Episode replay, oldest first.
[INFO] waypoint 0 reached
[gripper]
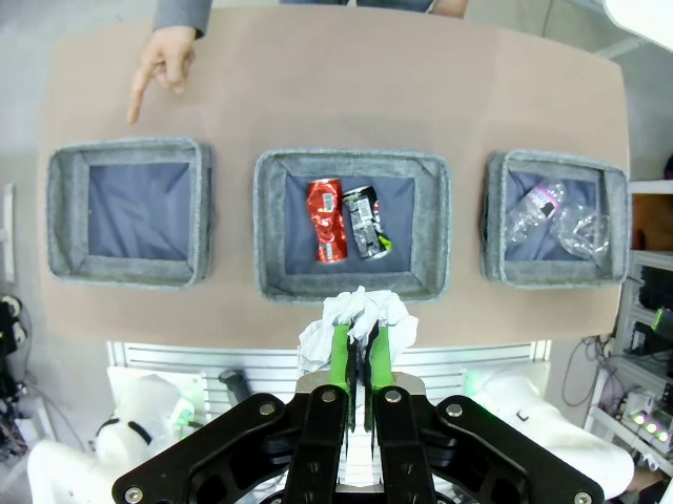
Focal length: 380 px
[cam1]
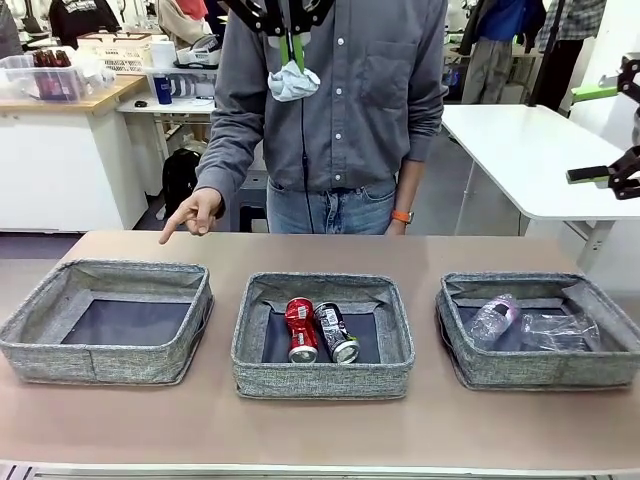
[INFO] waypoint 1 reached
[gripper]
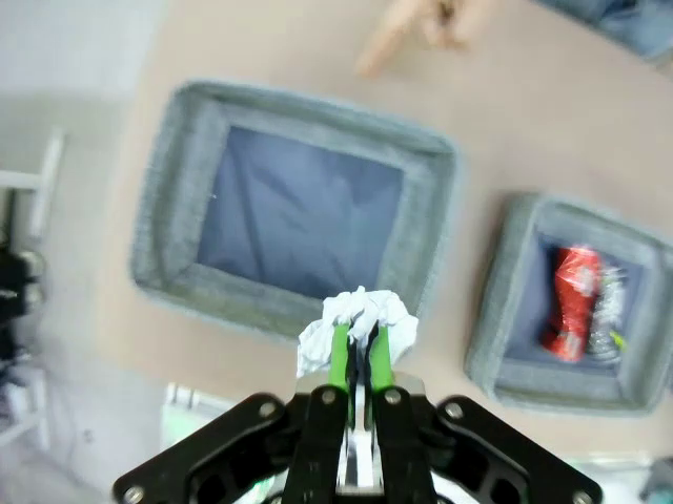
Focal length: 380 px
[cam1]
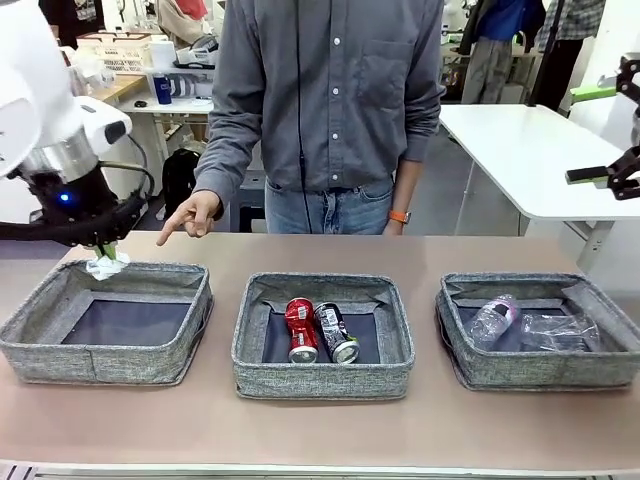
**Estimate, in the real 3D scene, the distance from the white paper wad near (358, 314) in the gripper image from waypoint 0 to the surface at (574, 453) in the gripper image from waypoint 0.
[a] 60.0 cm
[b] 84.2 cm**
[a] 60.0 cm

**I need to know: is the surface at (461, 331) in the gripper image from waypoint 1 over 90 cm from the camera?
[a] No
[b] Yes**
[a] No

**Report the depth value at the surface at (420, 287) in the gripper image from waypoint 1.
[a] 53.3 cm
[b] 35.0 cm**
[b] 35.0 cm

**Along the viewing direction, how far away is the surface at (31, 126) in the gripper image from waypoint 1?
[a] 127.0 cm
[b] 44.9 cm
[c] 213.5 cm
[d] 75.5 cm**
[a] 127.0 cm

